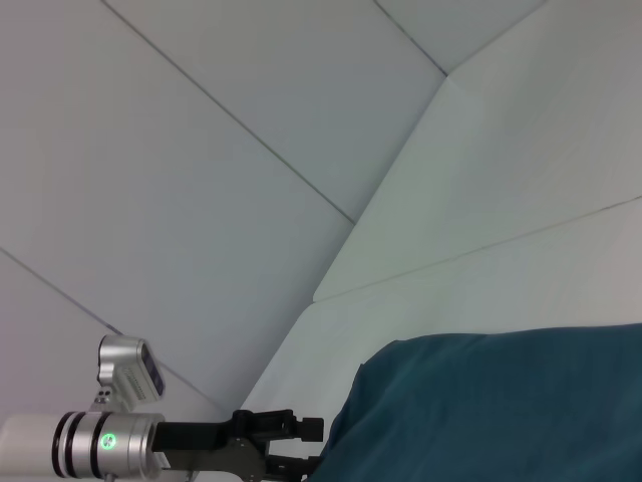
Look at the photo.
**Can you tell how much farther the camera is from the spot at pixel (395, 290) than from the spot at pixel (537, 459)?**
about 361mm

**how far away is the spot at pixel (384, 340) from the camera in this shot**
about 667mm

**Guess how far the spot at pixel (598, 285) is from the lens.**
about 441mm

**Please tell me the depth of the spot at pixel (313, 162) as seen from the camera.**
about 1090mm

**Give the 3D distance separating the spot at pixel (598, 285) and the spot at pixel (313, 162).**
about 707mm

